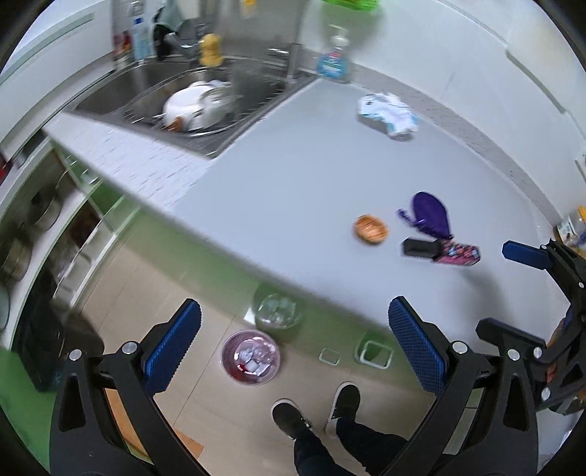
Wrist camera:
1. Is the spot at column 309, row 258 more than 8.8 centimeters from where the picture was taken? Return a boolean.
True
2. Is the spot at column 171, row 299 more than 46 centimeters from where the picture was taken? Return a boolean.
True
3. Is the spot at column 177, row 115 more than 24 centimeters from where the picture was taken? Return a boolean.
True
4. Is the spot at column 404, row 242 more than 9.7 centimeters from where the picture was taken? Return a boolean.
True
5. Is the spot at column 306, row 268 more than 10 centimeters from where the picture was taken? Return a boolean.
True
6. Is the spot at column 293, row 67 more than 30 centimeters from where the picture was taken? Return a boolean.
True
